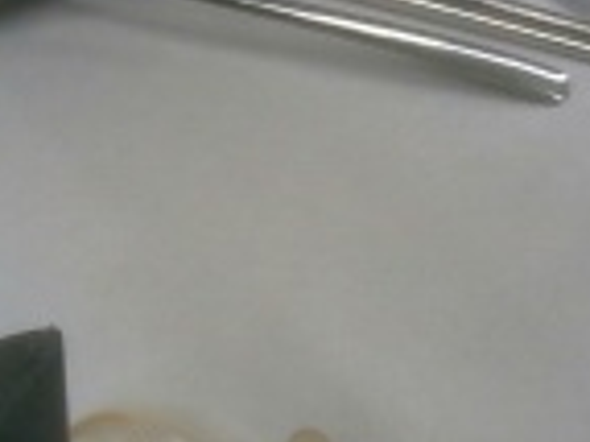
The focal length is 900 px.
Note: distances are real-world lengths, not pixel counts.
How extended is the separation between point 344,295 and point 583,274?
0.051 m

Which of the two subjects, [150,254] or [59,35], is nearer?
[150,254]

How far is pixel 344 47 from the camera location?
0.778ft

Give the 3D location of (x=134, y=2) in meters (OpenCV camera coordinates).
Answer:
(-0.044, -0.059, 0.254)

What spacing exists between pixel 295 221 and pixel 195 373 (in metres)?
0.043

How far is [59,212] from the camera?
21.2cm

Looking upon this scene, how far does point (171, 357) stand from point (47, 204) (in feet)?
0.174

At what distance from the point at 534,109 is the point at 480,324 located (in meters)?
0.062

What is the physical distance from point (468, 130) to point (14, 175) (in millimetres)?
110

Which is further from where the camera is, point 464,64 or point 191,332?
point 464,64

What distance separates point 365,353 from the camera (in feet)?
0.603

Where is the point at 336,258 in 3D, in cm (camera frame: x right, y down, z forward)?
(0.9, 0.9, 19.8)

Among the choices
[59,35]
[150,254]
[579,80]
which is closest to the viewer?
[150,254]

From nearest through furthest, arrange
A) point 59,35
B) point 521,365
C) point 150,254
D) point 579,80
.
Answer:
point 521,365, point 150,254, point 579,80, point 59,35

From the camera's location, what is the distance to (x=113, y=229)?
0.208 metres

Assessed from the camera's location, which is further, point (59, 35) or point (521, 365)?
point (59, 35)

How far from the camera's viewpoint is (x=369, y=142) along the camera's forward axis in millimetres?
218

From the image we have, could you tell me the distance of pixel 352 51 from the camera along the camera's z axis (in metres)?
0.236

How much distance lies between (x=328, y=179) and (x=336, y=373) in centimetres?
5.0

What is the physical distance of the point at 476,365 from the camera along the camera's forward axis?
18.0 centimetres

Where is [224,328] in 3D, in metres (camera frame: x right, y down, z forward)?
(-0.015, 0.023, 0.190)

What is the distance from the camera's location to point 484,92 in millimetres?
225

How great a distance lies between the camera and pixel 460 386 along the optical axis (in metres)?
0.178
